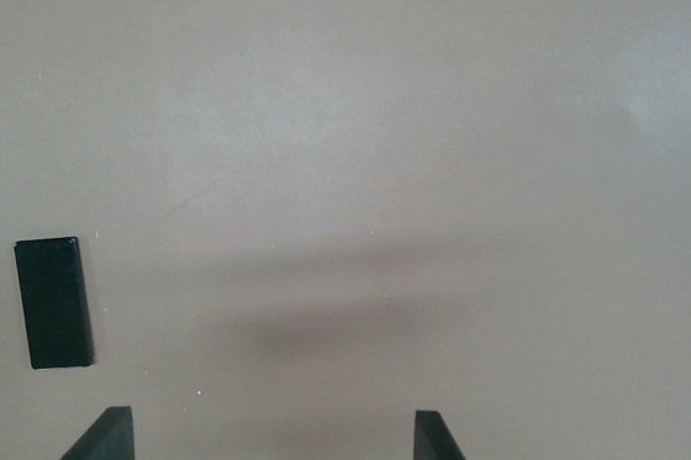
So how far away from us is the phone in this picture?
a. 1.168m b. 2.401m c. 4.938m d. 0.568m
d. 0.568m
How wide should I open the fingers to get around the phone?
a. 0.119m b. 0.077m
b. 0.077m
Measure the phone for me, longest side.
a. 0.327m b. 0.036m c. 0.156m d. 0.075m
c. 0.156m
